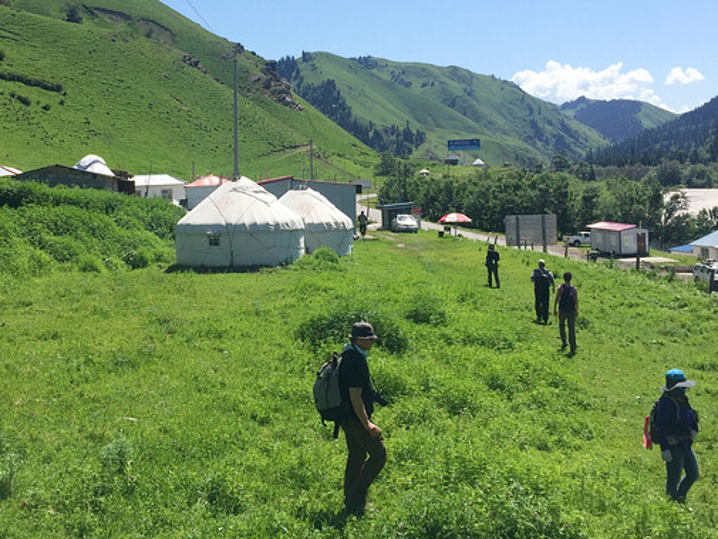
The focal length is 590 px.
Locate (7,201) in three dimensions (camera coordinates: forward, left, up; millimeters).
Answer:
(25192, 15585, 3031)

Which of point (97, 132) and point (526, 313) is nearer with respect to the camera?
point (526, 313)

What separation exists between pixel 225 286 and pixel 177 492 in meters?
15.0

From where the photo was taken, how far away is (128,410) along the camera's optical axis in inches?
339

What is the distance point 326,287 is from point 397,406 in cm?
1002

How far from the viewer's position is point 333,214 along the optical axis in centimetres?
3442

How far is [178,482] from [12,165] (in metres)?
59.8

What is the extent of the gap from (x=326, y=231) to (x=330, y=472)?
26594mm

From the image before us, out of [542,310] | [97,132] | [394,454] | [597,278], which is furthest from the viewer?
[97,132]

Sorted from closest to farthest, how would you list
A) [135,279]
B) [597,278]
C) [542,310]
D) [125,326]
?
1. [125,326]
2. [542,310]
3. [135,279]
4. [597,278]

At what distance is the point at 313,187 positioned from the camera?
156ft

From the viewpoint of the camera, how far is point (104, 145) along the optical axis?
74296 millimetres

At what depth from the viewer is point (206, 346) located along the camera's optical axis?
12.3m

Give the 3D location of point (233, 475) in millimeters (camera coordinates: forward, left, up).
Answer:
(6509, 1404, -2309)

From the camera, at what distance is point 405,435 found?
8016 millimetres

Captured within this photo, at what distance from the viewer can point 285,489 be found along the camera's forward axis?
21.0 ft

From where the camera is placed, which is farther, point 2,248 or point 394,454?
point 2,248

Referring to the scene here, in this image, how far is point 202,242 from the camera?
26355 mm

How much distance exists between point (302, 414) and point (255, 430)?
92 cm

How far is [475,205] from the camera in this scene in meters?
77.8

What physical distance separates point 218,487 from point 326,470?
4.23 ft

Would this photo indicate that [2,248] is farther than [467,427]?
Yes

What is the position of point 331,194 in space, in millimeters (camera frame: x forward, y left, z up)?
(49185, 2300, 6258)
